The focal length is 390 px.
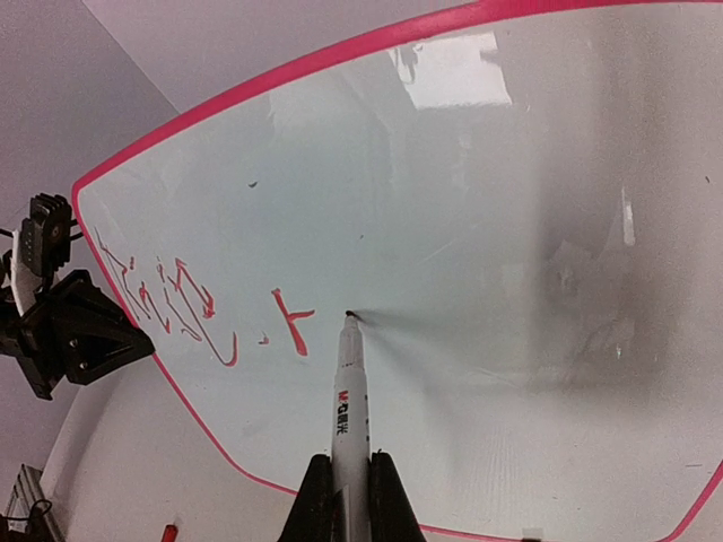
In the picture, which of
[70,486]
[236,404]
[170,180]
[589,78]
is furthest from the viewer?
[70,486]

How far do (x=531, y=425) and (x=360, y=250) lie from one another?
0.103m

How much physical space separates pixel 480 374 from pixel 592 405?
0.048 meters

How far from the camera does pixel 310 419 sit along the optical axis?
0.207 metres

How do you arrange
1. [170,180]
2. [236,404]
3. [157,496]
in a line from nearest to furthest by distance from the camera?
[170,180], [236,404], [157,496]

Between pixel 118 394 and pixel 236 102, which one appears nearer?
pixel 236 102

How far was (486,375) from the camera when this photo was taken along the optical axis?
0.457 ft

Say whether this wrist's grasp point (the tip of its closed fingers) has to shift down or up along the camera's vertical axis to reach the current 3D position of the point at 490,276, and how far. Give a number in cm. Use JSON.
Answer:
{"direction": "up", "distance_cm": 5.0}

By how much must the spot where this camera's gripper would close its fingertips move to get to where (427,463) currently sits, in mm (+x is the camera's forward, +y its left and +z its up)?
(93, -37, -50)

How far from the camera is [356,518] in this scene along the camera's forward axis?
7.0 cm

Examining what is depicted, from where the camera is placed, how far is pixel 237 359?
0.203 m

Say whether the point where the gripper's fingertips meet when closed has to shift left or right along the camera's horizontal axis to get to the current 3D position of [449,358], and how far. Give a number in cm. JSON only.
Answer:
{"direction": "right", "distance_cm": 3.4}

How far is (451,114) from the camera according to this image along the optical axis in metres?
0.096

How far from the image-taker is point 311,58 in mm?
101

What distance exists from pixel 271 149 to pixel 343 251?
0.140ft

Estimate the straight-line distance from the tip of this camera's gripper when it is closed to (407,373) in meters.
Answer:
0.065

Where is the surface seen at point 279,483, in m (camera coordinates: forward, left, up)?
(0.287, 0.061, -0.176)

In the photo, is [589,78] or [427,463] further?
[427,463]

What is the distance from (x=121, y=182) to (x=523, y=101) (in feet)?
0.585

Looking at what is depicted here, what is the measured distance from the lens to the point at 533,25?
0.242 feet

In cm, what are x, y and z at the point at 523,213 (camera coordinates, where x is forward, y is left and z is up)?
(10.2, -4.8, 1.6)

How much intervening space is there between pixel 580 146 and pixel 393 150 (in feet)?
0.171

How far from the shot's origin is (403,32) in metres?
0.088

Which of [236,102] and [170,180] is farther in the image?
[170,180]

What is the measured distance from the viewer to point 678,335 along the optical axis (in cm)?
9.7

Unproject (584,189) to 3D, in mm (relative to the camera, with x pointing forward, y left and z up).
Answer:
(91, -62, 22)

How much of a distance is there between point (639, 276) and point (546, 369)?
0.049 m
